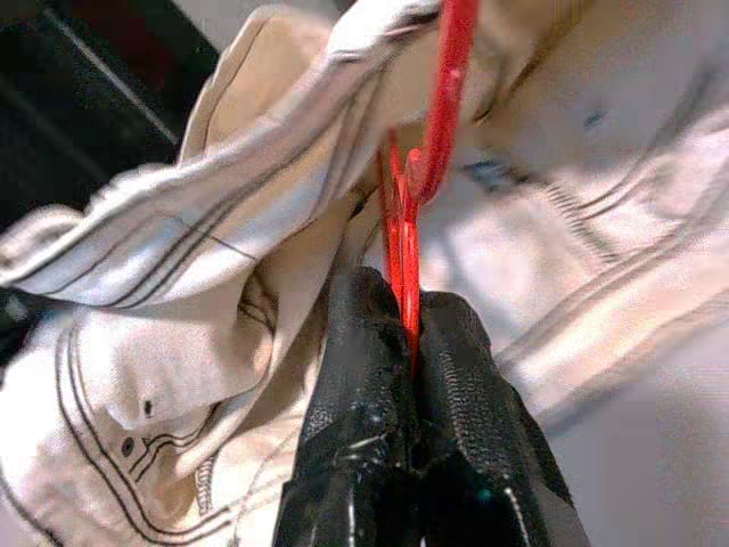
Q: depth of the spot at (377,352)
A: Roughly 6.7 cm
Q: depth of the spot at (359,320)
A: Roughly 7.4 cm
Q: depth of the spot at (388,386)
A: Roughly 6.3 cm
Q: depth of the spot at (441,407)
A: Roughly 6.4 cm
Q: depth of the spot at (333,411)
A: Roughly 6.2 cm
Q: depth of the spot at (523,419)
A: Roughly 6.5 cm
